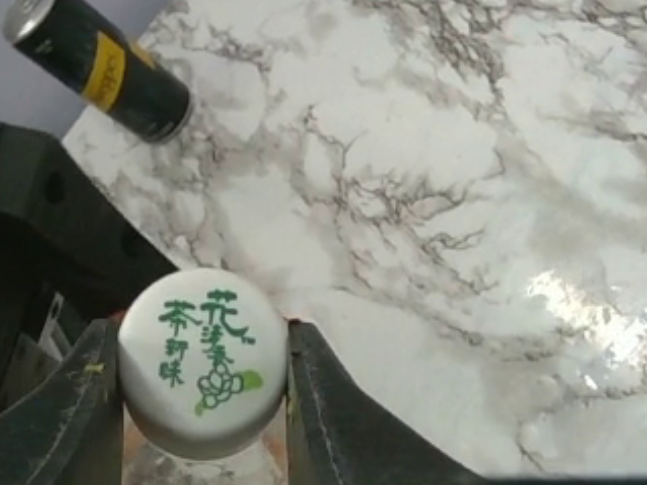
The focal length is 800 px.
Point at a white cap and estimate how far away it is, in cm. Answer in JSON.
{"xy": [203, 335], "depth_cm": 13.4}
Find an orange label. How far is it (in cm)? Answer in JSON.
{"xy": [104, 82], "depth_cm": 56.7}
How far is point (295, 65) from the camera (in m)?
0.570
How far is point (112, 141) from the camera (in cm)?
68.1
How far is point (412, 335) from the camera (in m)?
0.420
